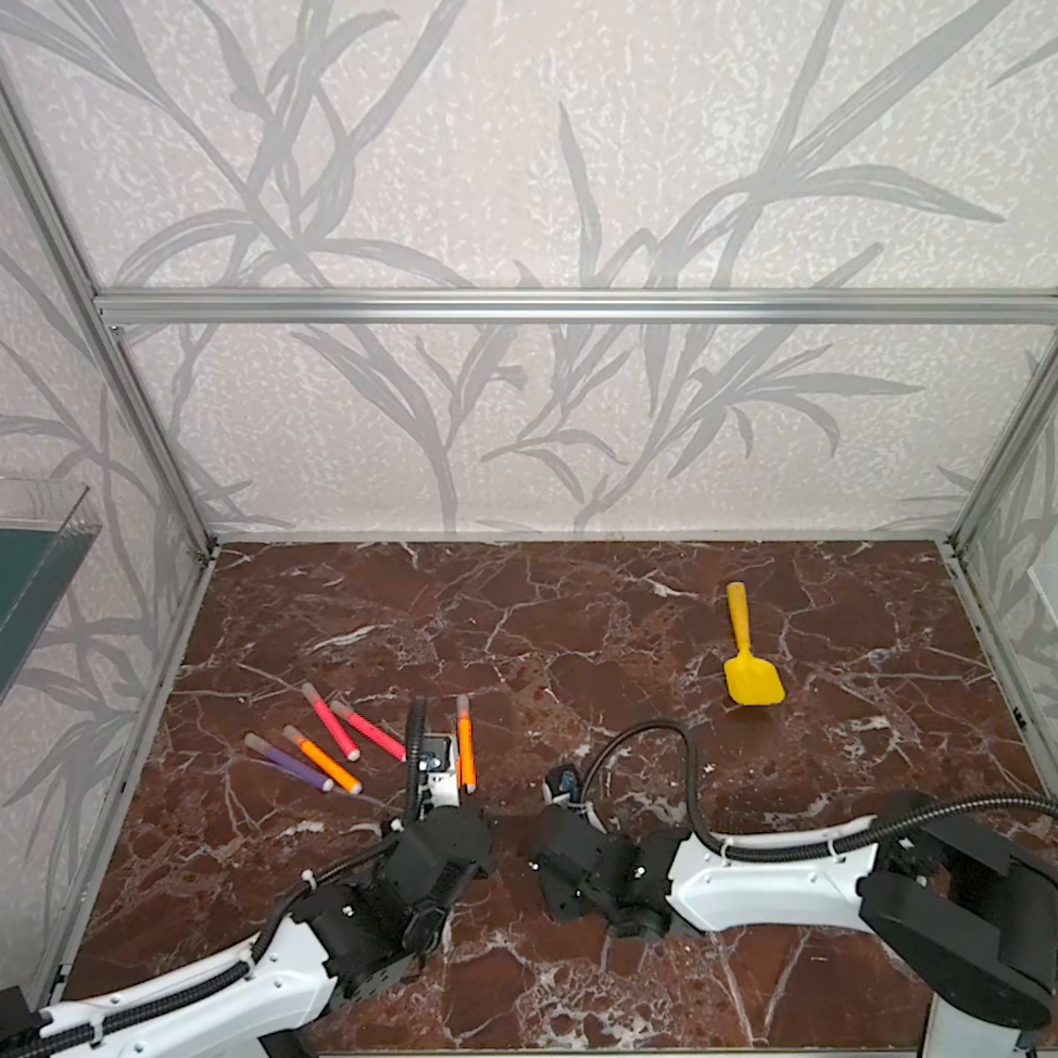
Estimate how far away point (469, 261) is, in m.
0.950
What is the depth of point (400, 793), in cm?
96.6
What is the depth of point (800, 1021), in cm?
80.4
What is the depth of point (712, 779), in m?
0.982
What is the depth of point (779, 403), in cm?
110.7
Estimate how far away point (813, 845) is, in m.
0.541
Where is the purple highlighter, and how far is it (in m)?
(256, 744), 1.001 m
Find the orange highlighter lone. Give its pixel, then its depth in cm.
(351, 783), 96.4 cm
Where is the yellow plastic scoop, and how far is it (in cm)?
(752, 680), 106.0 cm
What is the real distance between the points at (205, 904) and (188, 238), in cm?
75.5
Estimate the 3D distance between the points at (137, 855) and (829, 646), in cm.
91.2
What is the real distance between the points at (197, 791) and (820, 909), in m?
0.746
